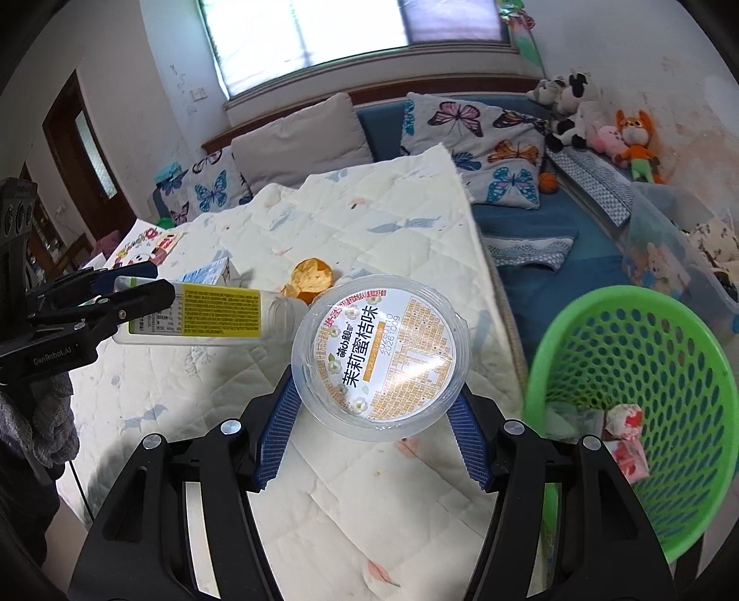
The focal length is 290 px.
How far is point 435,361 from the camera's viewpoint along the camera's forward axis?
101 mm

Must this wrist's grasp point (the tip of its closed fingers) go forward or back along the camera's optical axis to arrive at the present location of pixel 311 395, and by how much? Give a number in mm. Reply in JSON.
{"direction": "back", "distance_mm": 27}

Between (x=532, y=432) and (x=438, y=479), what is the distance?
0.375ft

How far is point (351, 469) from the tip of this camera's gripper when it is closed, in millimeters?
93

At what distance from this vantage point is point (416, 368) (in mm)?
102

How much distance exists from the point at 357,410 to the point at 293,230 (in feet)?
1.22

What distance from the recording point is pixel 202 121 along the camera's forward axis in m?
1.34

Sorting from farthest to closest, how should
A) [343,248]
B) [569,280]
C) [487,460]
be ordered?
[569,280] > [343,248] > [487,460]

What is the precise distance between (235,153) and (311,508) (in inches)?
54.28

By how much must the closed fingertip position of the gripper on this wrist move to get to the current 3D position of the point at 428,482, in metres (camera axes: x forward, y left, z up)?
(0.025, -0.036, -0.083)

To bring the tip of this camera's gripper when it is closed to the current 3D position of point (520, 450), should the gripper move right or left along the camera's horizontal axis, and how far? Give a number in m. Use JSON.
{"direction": "right", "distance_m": 0.040}

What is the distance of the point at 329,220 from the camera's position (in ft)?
1.35

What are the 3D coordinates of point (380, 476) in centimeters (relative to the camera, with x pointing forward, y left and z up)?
(16.4, -0.6, -11.9)

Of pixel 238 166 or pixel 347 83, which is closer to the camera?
pixel 238 166

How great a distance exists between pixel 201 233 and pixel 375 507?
1.960 ft

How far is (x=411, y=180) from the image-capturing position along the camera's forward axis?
0.43m

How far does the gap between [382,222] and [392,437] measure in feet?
1.05

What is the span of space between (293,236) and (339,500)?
0.35 m

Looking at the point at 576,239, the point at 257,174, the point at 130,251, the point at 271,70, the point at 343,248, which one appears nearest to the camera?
the point at 343,248

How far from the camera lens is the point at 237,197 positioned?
1196 mm

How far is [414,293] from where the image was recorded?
0.382 ft

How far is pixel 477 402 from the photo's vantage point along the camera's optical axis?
0.09 m

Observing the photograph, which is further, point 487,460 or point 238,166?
point 238,166

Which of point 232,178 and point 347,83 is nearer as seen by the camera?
point 232,178

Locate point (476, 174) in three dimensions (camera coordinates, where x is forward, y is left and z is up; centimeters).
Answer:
(91.9, -38.2, 44.8)

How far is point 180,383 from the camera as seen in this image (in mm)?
253

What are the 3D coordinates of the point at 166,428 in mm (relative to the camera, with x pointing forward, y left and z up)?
(215, 212, -134)
